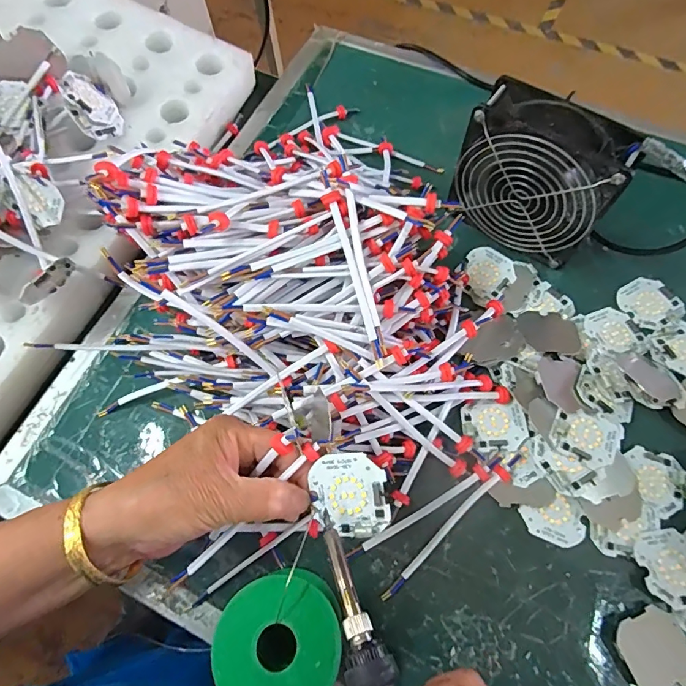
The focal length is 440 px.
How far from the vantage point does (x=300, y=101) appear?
1.586 ft

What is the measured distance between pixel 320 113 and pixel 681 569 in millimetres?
500

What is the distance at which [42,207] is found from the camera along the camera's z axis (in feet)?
1.184

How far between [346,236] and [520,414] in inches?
7.50

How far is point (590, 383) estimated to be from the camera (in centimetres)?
33.3

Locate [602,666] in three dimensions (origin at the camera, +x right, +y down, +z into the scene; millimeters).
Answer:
(167, 208, 280)

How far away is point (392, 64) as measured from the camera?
20.03 inches

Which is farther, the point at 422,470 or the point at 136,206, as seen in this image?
the point at 422,470

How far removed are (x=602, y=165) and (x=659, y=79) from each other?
68.23 inches

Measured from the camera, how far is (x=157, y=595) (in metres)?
0.304

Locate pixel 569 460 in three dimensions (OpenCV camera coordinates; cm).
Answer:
(16.3, 8.5, 31.2)

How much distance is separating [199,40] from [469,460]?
0.496 m

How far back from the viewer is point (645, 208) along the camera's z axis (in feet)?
1.358

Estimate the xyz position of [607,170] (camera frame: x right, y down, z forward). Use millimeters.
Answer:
(180, -117, 296)

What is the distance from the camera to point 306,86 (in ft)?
1.599

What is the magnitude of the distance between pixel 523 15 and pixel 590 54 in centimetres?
38.7

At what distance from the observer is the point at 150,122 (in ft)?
1.404

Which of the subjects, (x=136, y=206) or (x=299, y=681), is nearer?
(x=299, y=681)

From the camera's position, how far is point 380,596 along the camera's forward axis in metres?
0.301

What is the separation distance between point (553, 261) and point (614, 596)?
261 mm

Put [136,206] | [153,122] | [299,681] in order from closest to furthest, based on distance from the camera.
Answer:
1. [299,681]
2. [136,206]
3. [153,122]

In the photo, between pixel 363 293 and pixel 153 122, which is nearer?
pixel 363 293

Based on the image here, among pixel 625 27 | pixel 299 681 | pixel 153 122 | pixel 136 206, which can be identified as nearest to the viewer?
pixel 299 681
